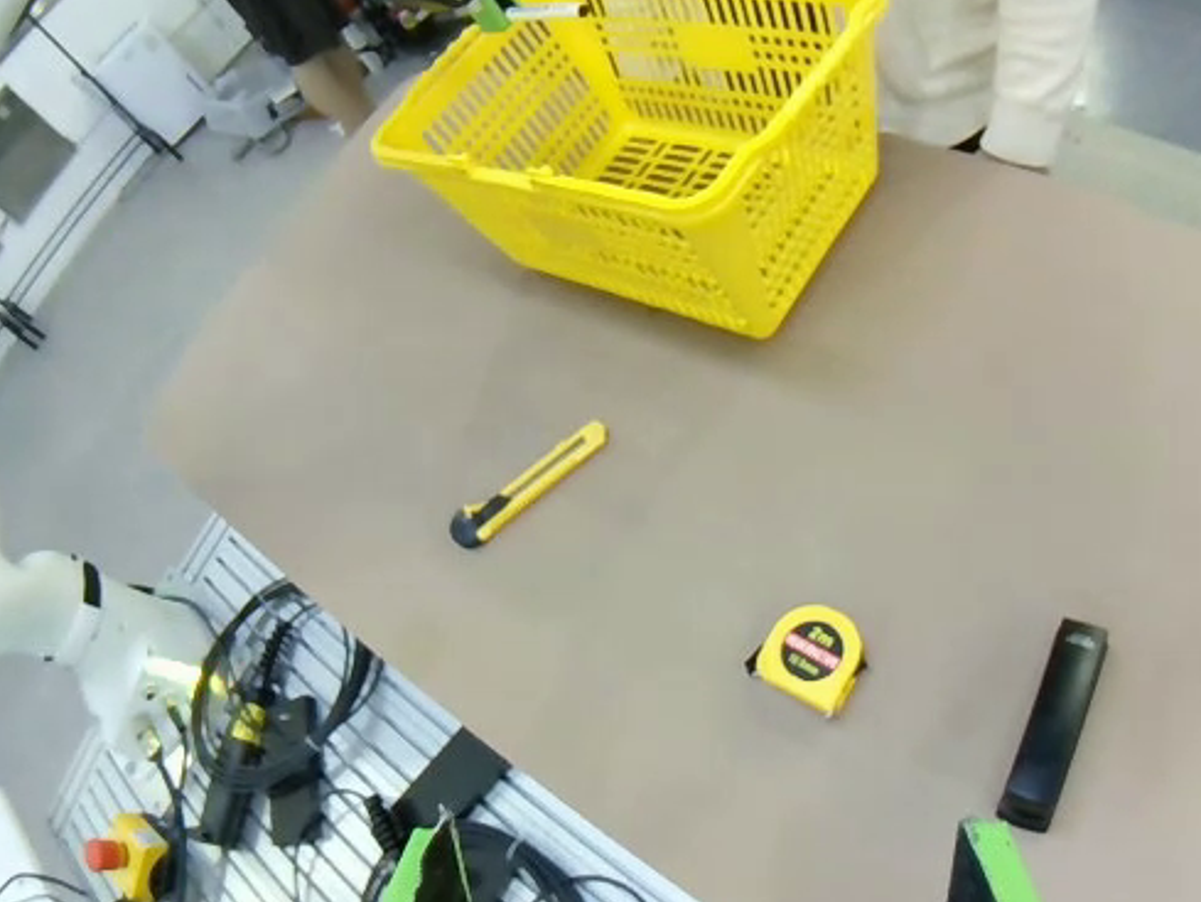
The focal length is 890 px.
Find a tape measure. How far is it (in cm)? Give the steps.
Position in the image: (814, 654)
Edge pixels: (771, 629), (855, 676)
Size in the image = sqrt((855 - 771)^2 + (676 - 629)^2) = 96 px
True size: about 6.0 cm
Distance = focal length * true size / size in the image = 890 * 6.0 / 96 = 55.6 cm
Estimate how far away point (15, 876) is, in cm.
83.4
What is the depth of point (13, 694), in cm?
223.5
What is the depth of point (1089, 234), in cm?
60.3
